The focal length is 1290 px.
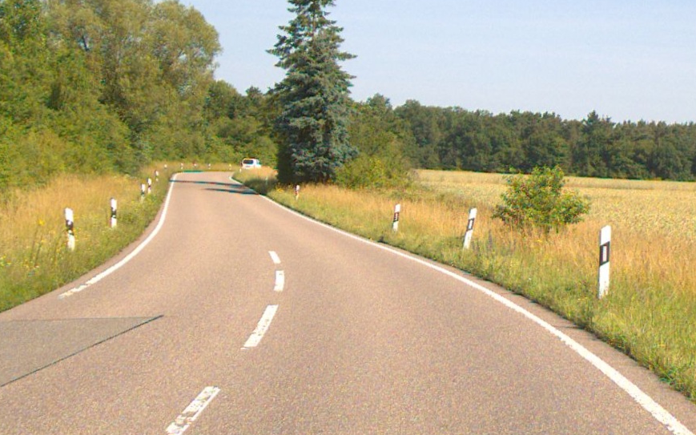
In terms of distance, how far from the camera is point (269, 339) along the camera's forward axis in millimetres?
12639

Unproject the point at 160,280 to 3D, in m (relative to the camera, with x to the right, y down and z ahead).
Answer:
(-2.84, 0.91, 20.39)

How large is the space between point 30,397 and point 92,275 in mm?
11871

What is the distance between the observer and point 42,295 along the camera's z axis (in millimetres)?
18103

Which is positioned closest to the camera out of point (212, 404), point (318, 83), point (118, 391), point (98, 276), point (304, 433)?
point (304, 433)

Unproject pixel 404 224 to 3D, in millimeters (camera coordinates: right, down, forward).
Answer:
(1605, 197, 36717)

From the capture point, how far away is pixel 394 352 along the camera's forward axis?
37.7 ft

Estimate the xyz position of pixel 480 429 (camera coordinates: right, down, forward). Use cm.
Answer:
(81, 124, 793)

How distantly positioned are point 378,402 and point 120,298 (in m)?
9.00

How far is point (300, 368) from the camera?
10.8 meters

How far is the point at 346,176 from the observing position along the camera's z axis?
73132mm

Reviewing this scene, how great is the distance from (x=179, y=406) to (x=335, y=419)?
1.24 metres

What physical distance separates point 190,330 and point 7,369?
265 cm

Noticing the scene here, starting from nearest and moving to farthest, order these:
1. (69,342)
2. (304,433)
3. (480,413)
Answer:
1. (304,433)
2. (480,413)
3. (69,342)

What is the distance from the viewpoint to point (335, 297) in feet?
56.0

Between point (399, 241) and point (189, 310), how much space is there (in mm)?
15899

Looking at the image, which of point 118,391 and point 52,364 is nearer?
point 118,391

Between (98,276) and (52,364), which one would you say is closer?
(52,364)

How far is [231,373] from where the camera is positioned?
10.6 meters

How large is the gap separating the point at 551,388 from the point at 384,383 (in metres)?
1.27

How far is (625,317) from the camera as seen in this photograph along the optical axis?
1309 cm

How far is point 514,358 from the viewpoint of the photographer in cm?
1108

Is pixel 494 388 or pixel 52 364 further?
pixel 52 364
